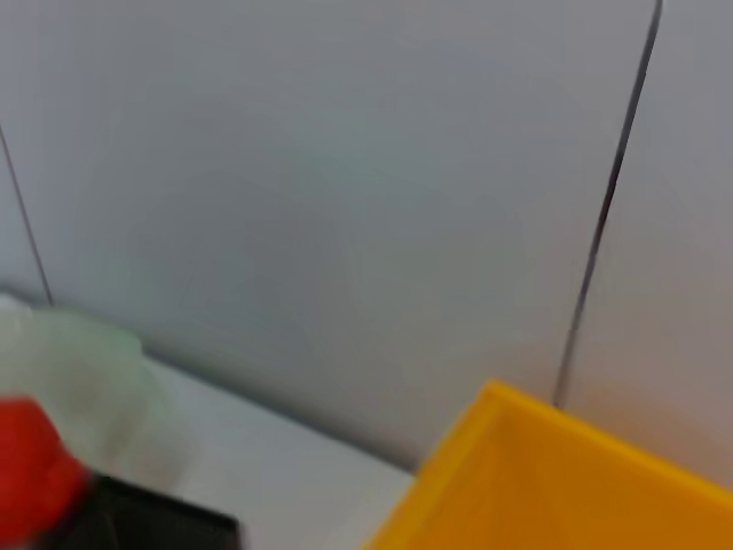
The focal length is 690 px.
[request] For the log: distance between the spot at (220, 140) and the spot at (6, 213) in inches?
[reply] 9.6
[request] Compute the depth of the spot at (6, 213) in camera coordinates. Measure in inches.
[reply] 21.1
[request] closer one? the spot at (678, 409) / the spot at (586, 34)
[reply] spot at (586, 34)
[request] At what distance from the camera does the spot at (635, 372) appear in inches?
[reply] 13.6
